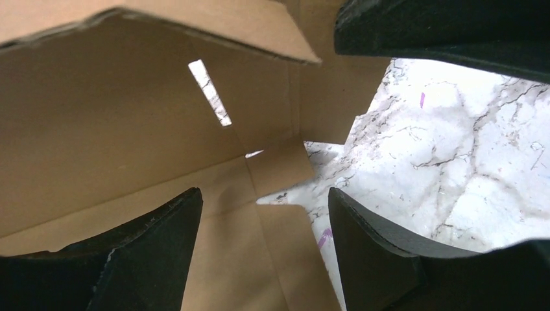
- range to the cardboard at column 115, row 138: 12.0 centimetres
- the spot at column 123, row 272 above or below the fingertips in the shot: below
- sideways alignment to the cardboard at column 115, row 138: 6.2 centimetres left
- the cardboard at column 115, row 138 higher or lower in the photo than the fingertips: higher
